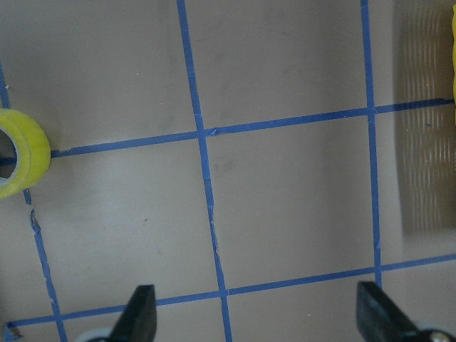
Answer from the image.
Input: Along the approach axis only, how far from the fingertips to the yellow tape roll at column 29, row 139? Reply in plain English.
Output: The along-axis distance from the fingertips to the yellow tape roll at column 29, row 139 works out to 9.8in.
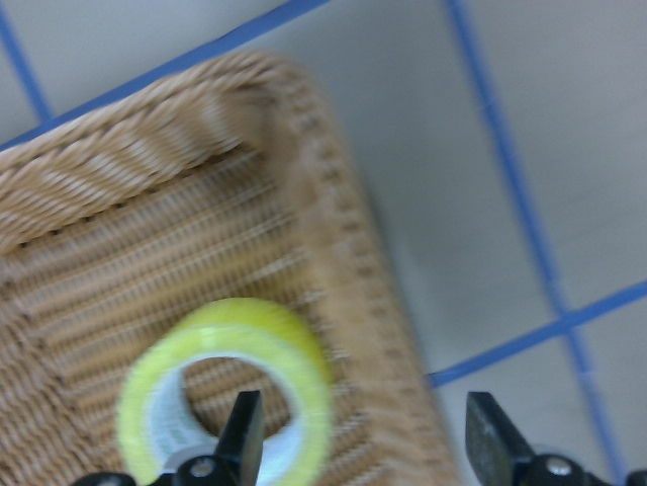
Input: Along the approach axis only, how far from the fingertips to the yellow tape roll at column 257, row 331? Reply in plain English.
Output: The along-axis distance from the fingertips to the yellow tape roll at column 257, row 331 works out to 3.0in.
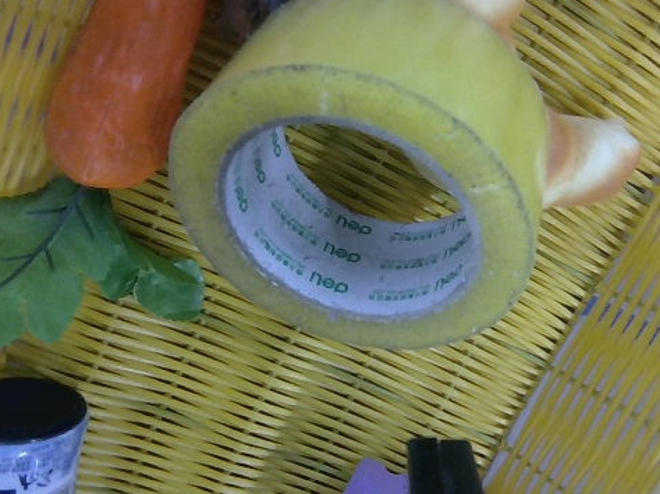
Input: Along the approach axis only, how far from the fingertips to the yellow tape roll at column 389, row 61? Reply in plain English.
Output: The along-axis distance from the fingertips to the yellow tape roll at column 389, row 61 works out to 0.3in.
